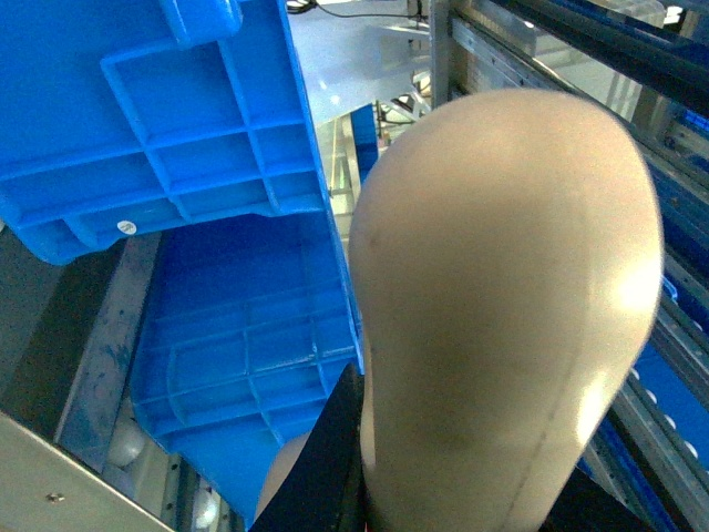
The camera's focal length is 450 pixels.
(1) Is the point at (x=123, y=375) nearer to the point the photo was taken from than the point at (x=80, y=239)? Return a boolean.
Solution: false
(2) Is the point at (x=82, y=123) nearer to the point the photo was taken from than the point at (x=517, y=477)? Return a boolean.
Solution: false
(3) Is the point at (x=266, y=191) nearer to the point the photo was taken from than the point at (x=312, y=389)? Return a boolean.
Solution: true
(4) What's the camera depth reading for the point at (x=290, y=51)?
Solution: 19 cm
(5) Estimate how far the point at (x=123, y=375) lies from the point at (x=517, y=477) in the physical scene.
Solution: 30 cm
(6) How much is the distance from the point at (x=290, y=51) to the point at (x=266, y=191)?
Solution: 6 cm
